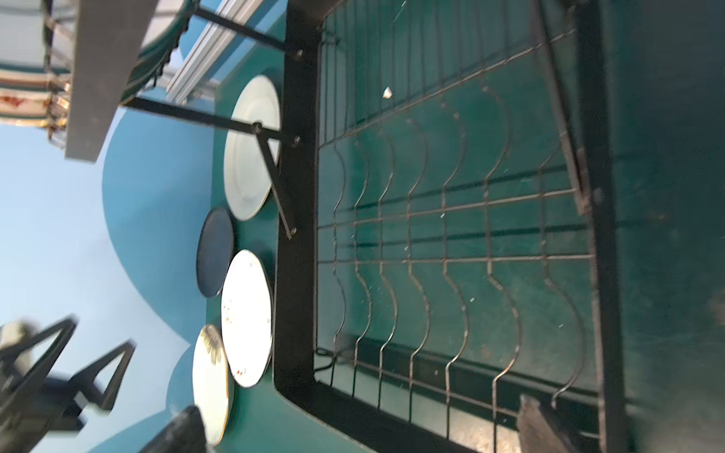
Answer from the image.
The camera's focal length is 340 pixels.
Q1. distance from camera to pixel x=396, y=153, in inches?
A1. 13.1

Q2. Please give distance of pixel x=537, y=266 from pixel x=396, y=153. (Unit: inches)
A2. 6.3

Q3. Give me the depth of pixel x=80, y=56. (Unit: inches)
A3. 4.8

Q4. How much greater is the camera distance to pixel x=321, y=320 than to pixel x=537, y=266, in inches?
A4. 7.3

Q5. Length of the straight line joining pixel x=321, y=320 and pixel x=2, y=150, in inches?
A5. 25.4

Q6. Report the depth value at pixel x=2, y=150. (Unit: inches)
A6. 22.7

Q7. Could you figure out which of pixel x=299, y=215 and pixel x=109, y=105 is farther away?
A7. pixel x=299, y=215

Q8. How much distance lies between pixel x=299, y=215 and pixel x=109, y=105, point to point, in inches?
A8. 8.9

